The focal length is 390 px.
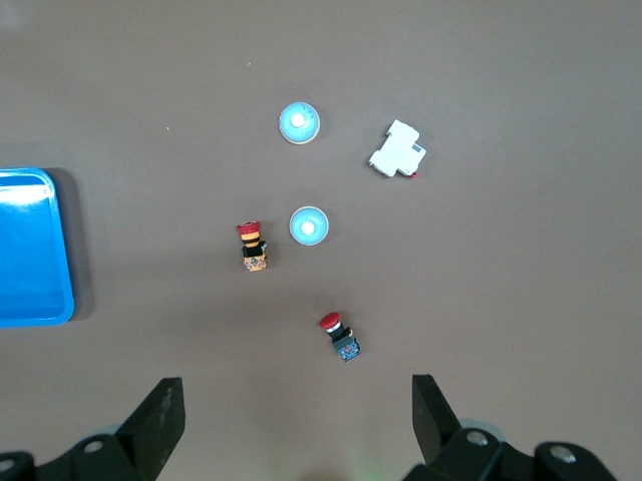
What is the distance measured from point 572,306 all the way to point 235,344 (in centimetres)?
58.2

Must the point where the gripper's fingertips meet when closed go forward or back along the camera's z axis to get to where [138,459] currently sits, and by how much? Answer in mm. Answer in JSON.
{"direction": "back", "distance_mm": 49}

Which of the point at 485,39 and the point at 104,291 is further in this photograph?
the point at 104,291

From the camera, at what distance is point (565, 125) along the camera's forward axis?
23.88 inches

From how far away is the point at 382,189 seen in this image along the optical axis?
0.633 m

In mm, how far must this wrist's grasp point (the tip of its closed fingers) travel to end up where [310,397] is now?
573

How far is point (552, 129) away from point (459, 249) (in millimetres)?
235

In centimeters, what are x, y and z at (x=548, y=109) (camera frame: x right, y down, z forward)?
(35.3, -20.8, 60.4)

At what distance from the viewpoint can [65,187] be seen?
25.49 inches

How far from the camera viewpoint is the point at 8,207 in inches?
25.68

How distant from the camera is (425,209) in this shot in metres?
0.635

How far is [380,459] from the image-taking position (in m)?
0.709

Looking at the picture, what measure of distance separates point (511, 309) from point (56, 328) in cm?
79.7

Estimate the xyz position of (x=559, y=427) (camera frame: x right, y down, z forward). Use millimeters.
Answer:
(422, 332, 688)

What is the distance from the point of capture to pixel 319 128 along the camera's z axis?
62.1 cm

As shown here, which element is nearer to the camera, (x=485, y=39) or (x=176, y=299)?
(x=485, y=39)

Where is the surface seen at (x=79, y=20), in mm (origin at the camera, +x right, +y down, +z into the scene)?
(-383, -349, 605)

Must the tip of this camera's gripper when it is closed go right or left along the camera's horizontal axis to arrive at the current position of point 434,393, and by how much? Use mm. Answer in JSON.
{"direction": "right", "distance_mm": 49}

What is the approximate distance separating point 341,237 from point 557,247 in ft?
1.170

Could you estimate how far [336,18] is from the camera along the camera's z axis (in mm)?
594

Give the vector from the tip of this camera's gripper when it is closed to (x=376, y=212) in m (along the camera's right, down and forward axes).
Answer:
(0.099, -0.108, 0.475)

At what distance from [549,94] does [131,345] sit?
81.4 centimetres

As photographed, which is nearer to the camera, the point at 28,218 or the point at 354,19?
the point at 354,19

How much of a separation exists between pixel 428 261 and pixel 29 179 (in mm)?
669

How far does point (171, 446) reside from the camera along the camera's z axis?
0.443 feet
